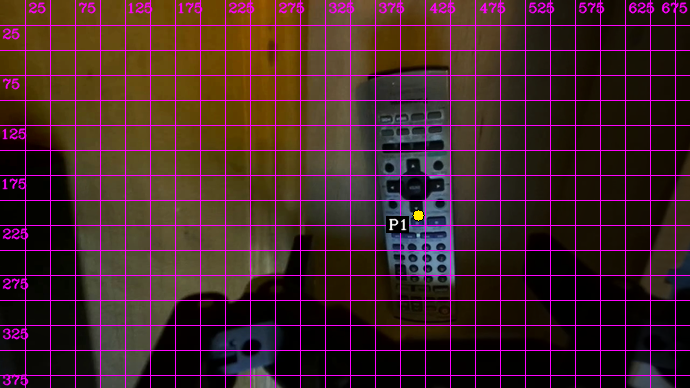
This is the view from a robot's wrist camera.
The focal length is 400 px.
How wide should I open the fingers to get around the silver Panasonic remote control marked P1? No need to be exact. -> I'd estimate 49 mm.
